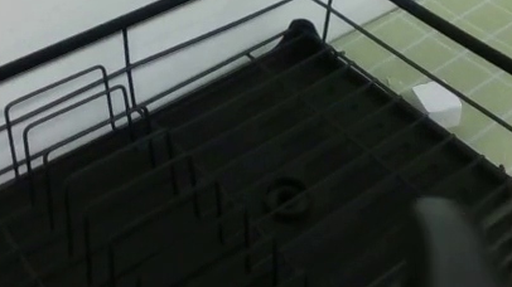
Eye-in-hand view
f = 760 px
width of the white block in scene (centimeters): 5
depth reading for the white block (centimeters): 68
